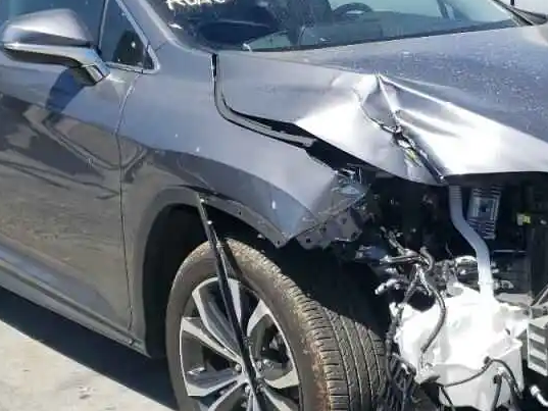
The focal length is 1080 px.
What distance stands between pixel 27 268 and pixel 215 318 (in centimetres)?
126

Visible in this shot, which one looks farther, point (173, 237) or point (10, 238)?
point (10, 238)

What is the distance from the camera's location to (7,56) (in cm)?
423

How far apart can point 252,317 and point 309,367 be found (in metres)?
0.33

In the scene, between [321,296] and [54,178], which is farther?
[54,178]

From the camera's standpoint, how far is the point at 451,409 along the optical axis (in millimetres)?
2870

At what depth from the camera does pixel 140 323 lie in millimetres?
3724

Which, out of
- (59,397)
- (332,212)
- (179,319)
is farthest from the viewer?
(59,397)

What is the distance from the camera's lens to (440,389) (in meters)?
2.86

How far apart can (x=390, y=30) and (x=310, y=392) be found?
1.52 m

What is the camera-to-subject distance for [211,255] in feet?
10.7

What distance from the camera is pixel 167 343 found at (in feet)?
11.9

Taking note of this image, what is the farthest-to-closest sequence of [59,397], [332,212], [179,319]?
[59,397], [179,319], [332,212]

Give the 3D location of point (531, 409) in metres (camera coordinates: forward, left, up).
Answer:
(2.88, -0.69, -0.55)

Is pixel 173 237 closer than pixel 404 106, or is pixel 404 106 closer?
pixel 404 106

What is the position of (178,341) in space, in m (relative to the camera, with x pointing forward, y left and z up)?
(3.55, 0.31, -0.44)

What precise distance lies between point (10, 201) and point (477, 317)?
2169mm

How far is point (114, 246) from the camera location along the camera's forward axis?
3.72 metres

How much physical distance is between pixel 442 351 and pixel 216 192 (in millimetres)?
808

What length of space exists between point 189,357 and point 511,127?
1.33 meters

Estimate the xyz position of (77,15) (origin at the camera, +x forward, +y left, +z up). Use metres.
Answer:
(3.82, 0.68, 0.66)

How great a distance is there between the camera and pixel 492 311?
9.28ft

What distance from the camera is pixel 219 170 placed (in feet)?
10.3
